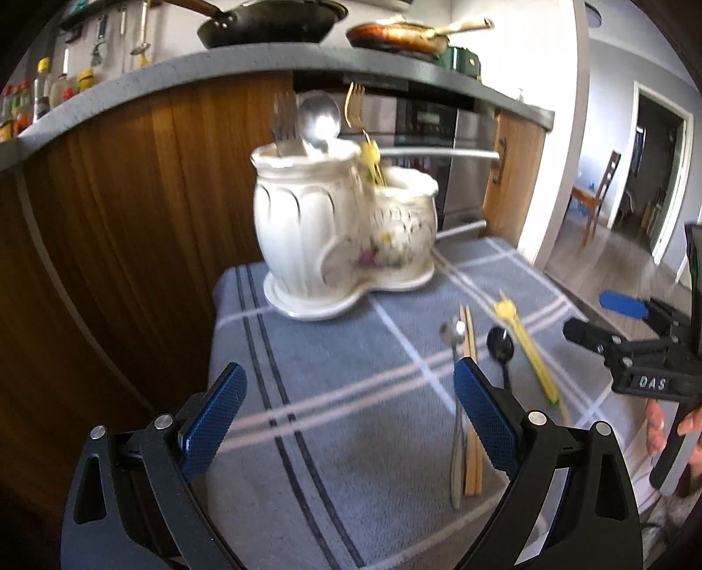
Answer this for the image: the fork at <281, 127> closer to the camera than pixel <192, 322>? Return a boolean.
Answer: True
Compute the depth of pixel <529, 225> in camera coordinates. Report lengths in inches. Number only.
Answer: 39.7
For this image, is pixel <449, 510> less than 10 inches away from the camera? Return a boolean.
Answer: True
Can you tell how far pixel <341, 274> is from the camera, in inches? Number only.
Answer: 8.9
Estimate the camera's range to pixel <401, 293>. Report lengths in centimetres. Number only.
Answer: 29.6
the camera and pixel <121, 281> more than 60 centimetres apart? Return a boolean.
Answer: False
